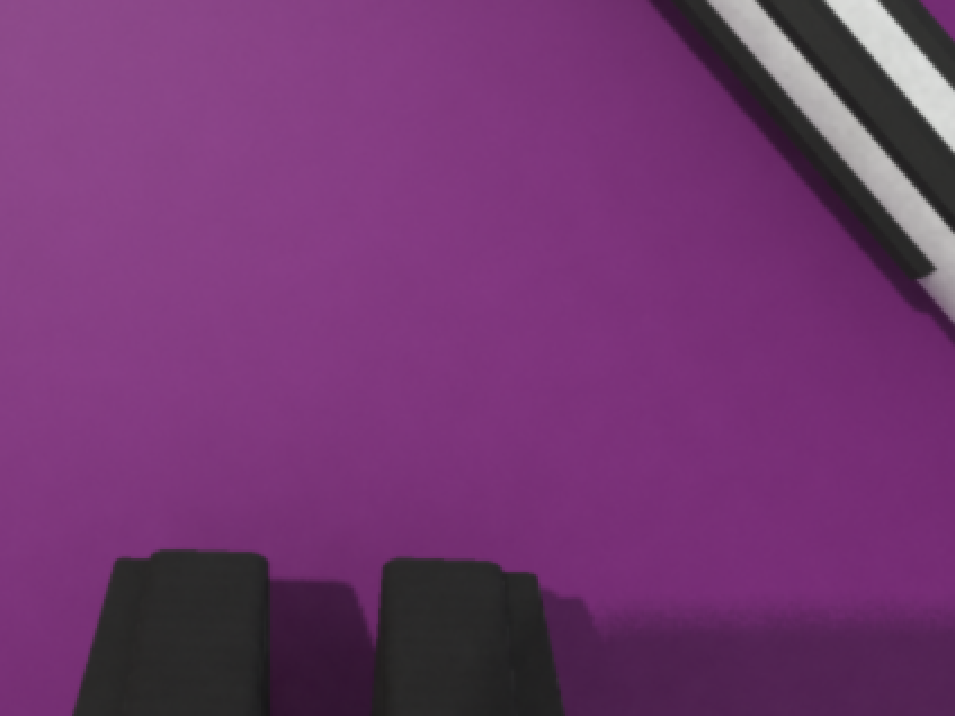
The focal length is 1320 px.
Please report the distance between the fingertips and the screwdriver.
5.5 cm.
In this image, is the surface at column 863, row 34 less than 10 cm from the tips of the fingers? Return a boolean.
True
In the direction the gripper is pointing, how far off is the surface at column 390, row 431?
1.6 cm.
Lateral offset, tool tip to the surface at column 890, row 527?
Right: 4.4 cm.
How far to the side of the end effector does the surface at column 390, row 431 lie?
Right: 0.5 cm.
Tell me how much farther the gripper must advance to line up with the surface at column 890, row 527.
1.2 cm.
